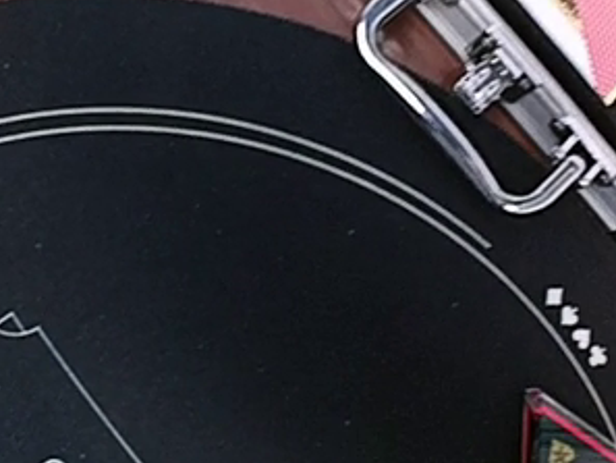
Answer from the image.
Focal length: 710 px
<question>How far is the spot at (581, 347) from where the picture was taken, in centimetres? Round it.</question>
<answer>27</answer>
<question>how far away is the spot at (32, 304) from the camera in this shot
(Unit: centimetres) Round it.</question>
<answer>21</answer>
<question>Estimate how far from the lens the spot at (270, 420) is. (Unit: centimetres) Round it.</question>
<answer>23</answer>
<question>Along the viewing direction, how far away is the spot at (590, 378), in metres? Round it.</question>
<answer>0.27</answer>
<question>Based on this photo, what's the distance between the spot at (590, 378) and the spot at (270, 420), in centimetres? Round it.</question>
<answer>13</answer>
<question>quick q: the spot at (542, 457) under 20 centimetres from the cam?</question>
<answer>no</answer>
